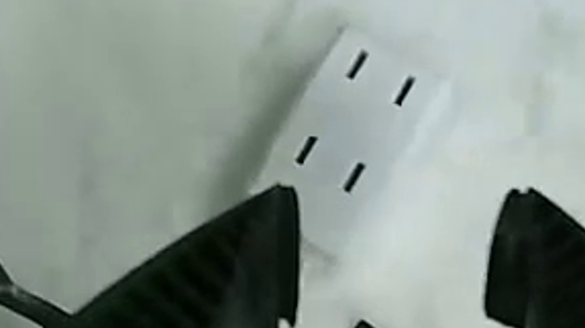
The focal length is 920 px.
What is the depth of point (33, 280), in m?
0.224
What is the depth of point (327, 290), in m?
0.217
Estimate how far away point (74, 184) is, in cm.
23.2
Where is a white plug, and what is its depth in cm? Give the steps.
Location: (369, 104)
Endpoints: (295, 107), (394, 173)
Size in pixels = sqrt((394 - 295)^2 + (173 - 107)^2) = 119 px
Actual size ≈ 2.8 cm
Depth = focal length * actual size / size in pixels = 920 * 2.8 / 119 = 21.6 cm
